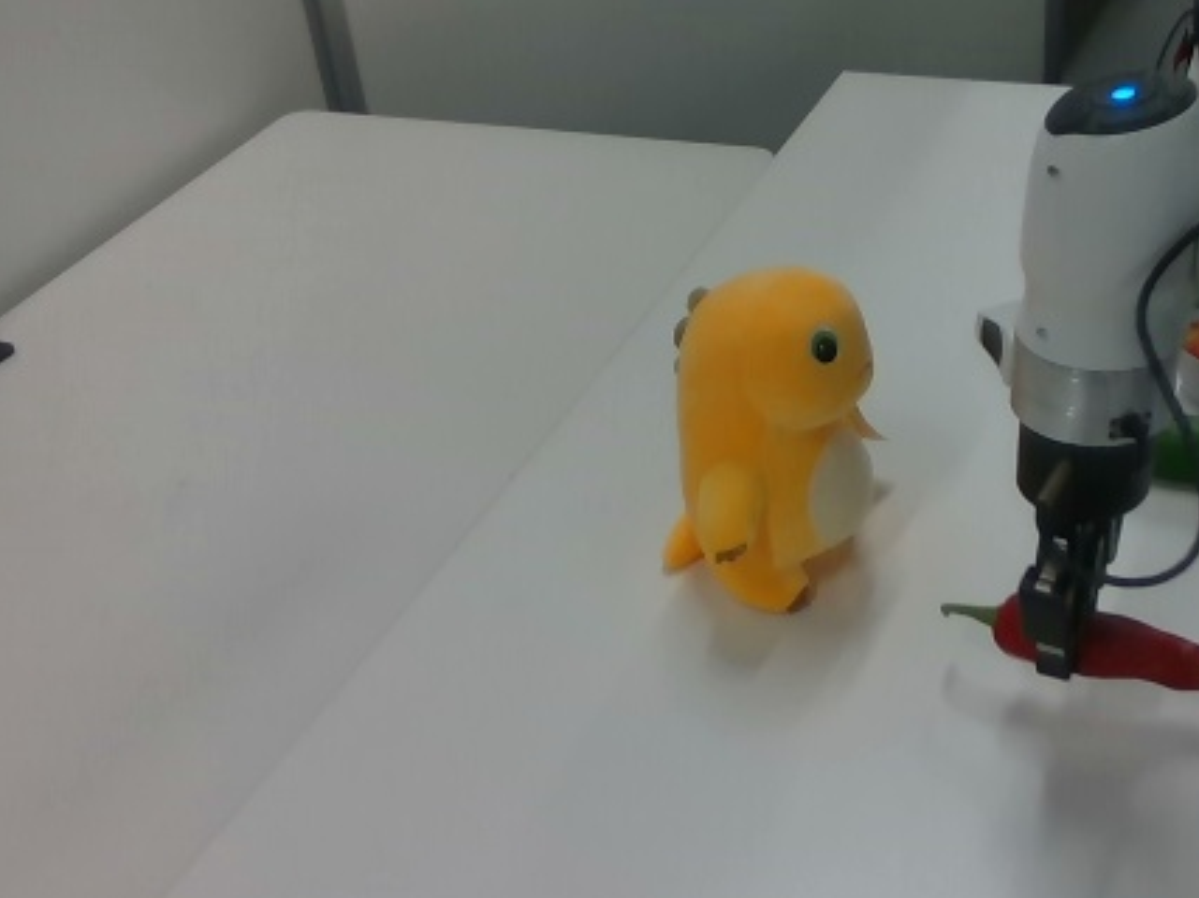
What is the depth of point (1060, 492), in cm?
92.9
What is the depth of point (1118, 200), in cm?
81.3
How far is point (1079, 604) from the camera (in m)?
0.981
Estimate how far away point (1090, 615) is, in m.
1.042
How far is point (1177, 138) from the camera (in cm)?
80.3
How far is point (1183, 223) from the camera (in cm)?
82.9
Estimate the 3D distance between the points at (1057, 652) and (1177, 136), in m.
0.326
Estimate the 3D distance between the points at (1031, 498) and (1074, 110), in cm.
22.1
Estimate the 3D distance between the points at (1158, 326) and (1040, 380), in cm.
6.6
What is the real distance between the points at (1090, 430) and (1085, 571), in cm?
11.0
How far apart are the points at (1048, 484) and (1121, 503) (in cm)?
4.1
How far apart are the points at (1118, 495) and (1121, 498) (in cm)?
0.3
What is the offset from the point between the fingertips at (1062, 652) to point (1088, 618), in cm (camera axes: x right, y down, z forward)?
1.5, -2.1, 0.0
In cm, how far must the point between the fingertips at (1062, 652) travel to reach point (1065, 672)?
2.7
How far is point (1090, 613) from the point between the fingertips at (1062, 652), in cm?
2.9
